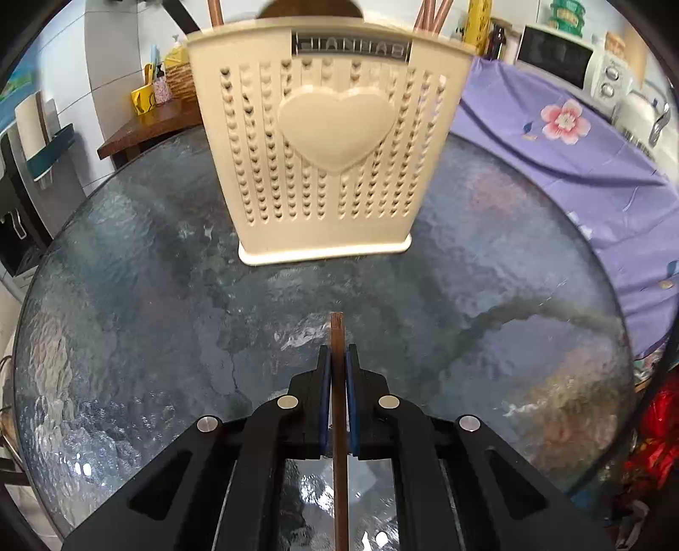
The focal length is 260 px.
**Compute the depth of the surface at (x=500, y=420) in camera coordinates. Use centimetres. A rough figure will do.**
12 centimetres

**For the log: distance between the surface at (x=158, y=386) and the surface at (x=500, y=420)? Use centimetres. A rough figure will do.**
21 centimetres

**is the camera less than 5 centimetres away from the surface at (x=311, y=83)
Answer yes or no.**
no

